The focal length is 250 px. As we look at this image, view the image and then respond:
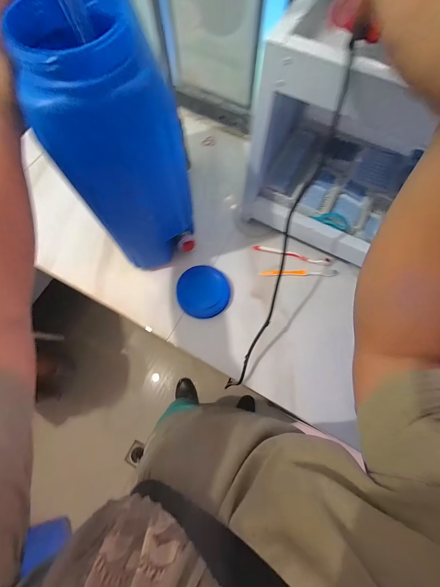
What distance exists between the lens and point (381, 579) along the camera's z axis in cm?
15.5

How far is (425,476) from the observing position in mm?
187

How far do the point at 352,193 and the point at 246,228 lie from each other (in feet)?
0.816

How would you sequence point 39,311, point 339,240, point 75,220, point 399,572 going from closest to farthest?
point 399,572, point 339,240, point 75,220, point 39,311

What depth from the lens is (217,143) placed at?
74.0cm

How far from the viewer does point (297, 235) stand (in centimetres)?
57.9

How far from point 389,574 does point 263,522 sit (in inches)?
3.76

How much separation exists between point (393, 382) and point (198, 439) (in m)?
0.294

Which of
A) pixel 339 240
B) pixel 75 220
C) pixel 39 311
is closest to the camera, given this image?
pixel 339 240

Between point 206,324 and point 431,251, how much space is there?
423mm

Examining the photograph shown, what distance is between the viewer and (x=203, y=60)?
1.939 feet

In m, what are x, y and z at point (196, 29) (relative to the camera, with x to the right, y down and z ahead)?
(-0.052, -0.578, 0.554)

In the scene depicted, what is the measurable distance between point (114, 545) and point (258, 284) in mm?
493

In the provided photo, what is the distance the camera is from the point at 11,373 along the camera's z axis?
7.42 inches

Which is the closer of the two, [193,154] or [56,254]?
[56,254]

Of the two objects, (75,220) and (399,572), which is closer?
(399,572)

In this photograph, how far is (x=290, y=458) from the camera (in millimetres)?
284

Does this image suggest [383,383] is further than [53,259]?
No

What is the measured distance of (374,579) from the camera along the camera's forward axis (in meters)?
0.156

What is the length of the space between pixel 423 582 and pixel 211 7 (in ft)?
2.766

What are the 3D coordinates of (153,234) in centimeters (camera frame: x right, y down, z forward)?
(-13.0, -11.4, 49.2)

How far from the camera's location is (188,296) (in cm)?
56.6

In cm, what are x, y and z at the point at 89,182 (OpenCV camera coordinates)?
(-18.5, -15.8, 36.0)
